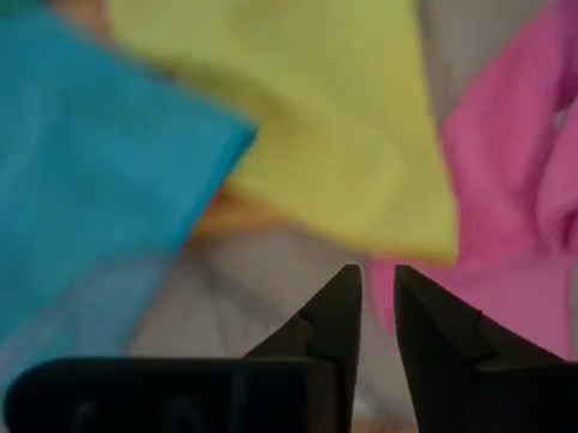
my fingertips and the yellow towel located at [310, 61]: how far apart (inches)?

5.6

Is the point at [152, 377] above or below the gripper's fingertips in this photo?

Below.

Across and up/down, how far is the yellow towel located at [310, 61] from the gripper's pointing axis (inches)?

left: 1.2; up: 2.5

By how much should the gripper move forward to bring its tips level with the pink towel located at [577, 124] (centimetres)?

12.2

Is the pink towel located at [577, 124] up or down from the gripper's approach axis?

up

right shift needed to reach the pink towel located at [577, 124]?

Yes.

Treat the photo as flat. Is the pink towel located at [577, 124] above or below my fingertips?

Above.

